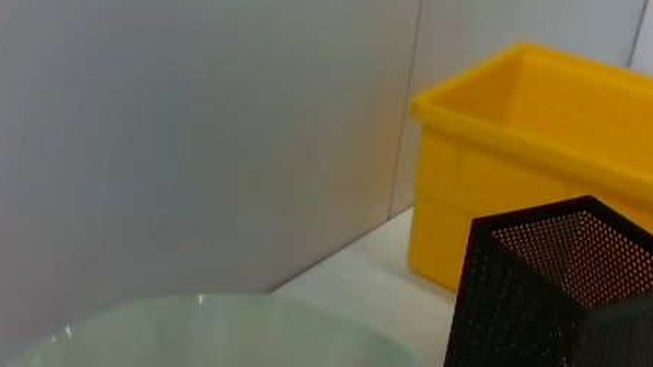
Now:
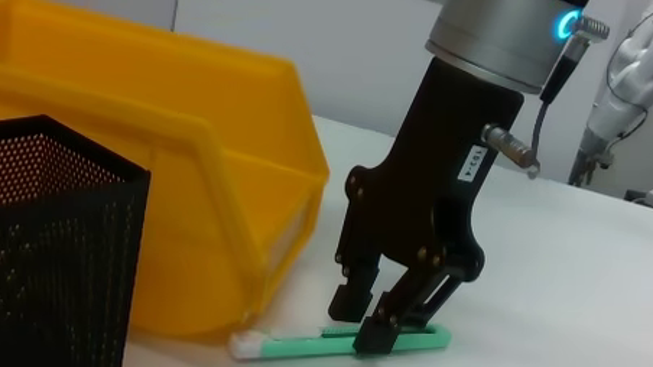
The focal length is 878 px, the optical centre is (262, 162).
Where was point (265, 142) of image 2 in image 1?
out of view
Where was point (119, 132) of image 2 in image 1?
out of view
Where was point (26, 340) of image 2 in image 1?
out of view
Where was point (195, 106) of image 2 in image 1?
out of view
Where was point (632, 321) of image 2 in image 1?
out of view
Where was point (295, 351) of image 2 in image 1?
out of view
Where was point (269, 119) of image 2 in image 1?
out of view
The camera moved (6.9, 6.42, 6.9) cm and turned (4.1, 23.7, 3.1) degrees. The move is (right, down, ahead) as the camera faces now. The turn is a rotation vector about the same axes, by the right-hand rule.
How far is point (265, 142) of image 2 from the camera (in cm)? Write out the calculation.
In image 1: out of view, so can't triangulate
Depth ≈ 51.2 cm
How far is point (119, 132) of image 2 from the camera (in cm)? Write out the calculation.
In image 1: out of view, so can't triangulate
Depth ≈ 39.3 cm
